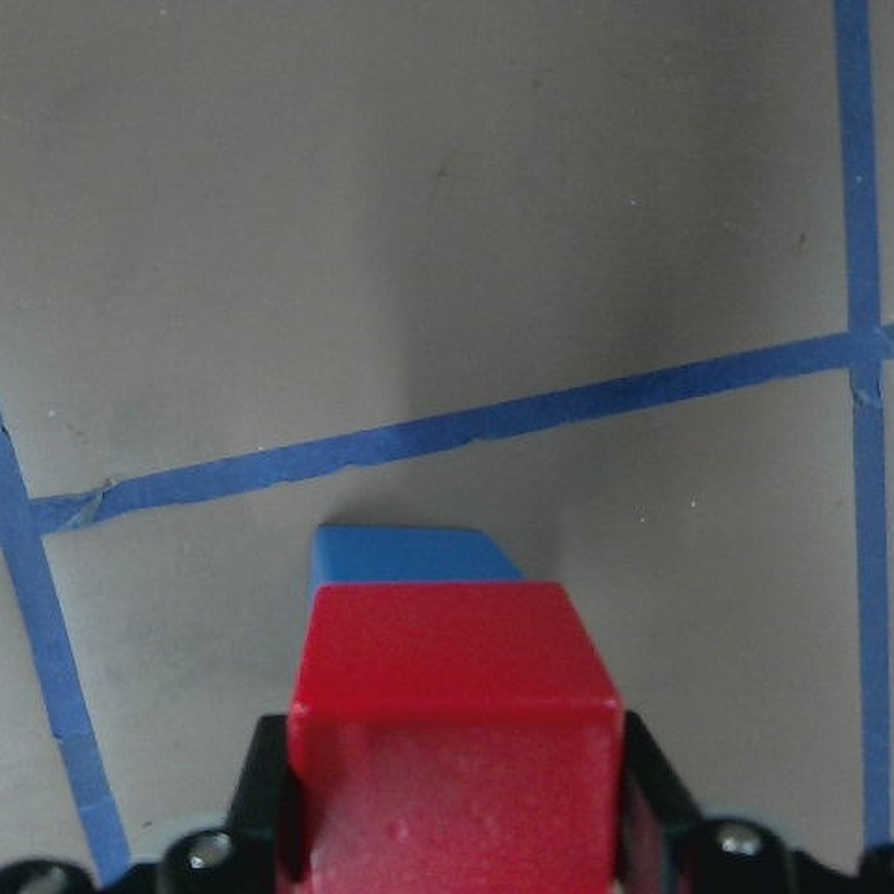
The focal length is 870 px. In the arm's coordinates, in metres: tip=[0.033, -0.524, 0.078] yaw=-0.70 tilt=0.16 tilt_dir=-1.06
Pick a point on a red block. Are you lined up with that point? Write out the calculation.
Red block: pixel (455, 725)
Spot straight below the gripper: (445, 758)
Gap right in the picture ≈ -0.003 m
Gap up in the picture ≈ 0.019 m
Picture right, in the arm's axes = (cos(yaw), sin(yaw)) = (cos(-0.70), sin(-0.70)) = (0.765, -0.644)
Picture up, in the arm's axes = (-sin(yaw), cos(yaw)) = (0.644, 0.765)
Move = gap right × picture right + gap up × picture up = -0.003 × (0.765, -0.644) + 0.019 × (0.644, 0.765) = (0.010, 0.016) m
Goal = tip + move = (0.033, -0.524) + (0.010, 0.016) = (0.043, -0.508) m
Length of the move = √(0.010² + 0.016²) = 0.019 m
Lined up (within 0.02 m)? 0.019 < 0.02, so yes
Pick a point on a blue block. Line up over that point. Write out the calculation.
Blue block: pixel (351, 554)
Spot straight below the gripper: (445, 758)
Gap right in the picture ≈ -0.010 m
Gap up in the picture ≈ 0.023 m
Picture right, in the arm's axes = (cos(yaw), sin(yaw)) = (cos(-0.70), sin(-0.70)) = (0.765, -0.644)
Picture up, in the arm's axes = (-sin(yaw), cos(yaw)) = (0.644, 0.765)
Move = gap right × picture right + gap up × picture up = -0.010 × (0.765, -0.644) + 0.023 × (0.644, 0.765) = (0.007, 0.024) m
Goal = tip + move = (0.033, -0.524) + (0.007, 0.024) = (0.040, -0.500) m
Length of the move = √(0.007² + 0.024²) = 0.025 m
Lined up to begin with (within 0.02 m)? 0.025 ≥ 0.02, so no
